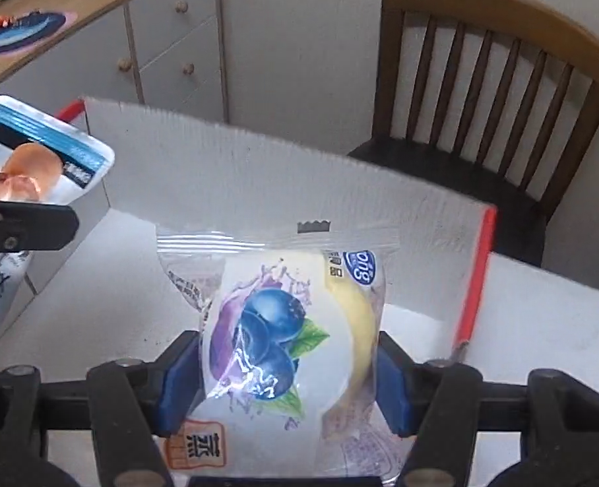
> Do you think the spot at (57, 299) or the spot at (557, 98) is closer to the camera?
the spot at (57, 299)
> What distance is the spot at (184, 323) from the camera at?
~12.5 inches
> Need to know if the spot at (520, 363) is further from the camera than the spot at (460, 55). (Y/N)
N
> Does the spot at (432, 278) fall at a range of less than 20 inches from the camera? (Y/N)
Y
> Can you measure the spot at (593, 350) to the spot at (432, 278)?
~5.7 inches
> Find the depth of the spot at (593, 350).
~12.0 inches
